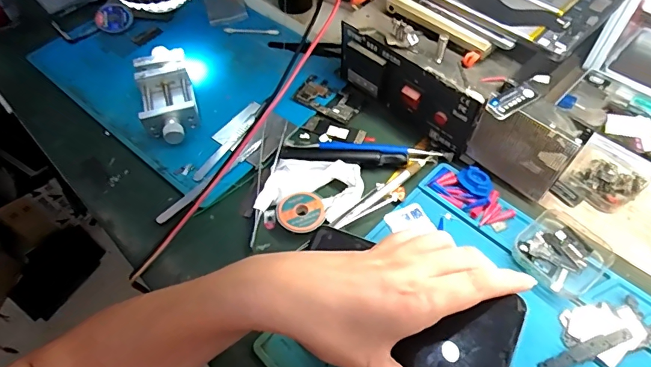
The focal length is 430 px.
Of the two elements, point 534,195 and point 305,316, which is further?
point 534,195

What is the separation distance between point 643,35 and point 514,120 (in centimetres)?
29.7

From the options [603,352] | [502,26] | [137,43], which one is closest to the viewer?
[603,352]

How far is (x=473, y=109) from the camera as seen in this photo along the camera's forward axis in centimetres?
38.1

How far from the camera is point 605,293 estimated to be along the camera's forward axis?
35.2cm

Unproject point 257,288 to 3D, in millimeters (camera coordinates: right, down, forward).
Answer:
(-41, 63, 259)

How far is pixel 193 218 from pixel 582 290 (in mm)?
338

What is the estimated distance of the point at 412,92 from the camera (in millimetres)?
417

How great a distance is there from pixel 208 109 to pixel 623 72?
46.4 cm

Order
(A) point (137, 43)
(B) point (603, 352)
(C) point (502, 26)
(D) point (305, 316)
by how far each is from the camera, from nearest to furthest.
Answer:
(D) point (305, 316) → (B) point (603, 352) → (C) point (502, 26) → (A) point (137, 43)

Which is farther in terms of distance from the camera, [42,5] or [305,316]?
[42,5]

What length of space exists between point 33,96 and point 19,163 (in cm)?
89.6

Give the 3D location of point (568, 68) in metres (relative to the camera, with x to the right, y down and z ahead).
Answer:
(0.279, -0.132, 0.503)

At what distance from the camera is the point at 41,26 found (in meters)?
0.589

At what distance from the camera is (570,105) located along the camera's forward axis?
1.555 ft

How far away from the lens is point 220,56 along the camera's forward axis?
0.546 m

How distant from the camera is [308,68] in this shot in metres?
0.508

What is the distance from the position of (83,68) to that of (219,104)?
7.38 inches

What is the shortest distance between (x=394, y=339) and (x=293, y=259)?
0.253 ft

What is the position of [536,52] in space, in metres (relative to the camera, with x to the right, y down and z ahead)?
(0.189, -0.118, 0.392)

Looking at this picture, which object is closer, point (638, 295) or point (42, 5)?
point (638, 295)

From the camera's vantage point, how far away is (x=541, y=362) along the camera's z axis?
32.6cm

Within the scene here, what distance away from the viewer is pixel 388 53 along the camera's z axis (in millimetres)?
411
